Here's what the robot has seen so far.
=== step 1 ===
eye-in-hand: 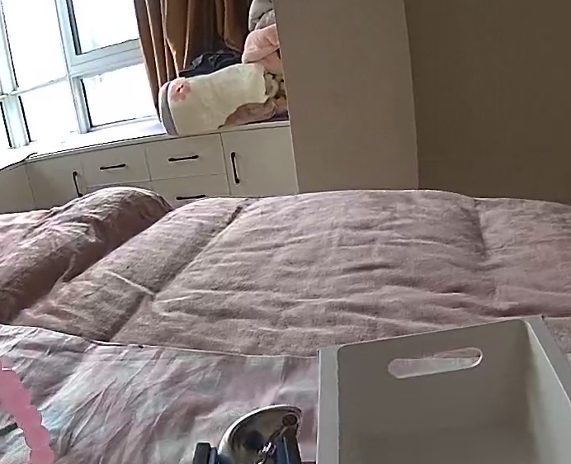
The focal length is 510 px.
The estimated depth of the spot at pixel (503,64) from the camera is 138.1 centimetres.
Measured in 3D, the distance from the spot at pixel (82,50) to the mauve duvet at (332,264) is 251.9 centimetres.
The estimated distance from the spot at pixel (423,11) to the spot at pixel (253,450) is 152.3 centimetres.
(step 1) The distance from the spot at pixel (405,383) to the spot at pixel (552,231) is 50.7 centimetres.
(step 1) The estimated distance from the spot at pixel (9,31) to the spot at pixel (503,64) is 282.8 centimetres.
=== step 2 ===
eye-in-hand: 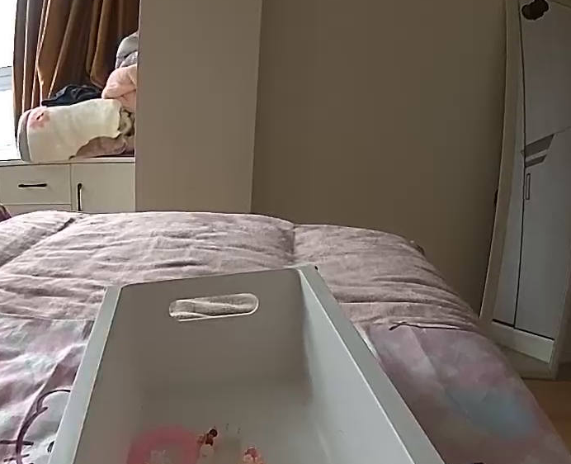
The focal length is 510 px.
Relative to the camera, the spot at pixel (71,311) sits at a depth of 57.7 centimetres.
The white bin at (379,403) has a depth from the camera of 24.9 centimetres.
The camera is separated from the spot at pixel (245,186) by 158.9 centimetres.
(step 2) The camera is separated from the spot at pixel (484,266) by 172.4 centimetres.
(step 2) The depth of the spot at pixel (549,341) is 176.9 centimetres.
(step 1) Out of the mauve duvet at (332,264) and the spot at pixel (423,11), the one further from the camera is the spot at pixel (423,11).
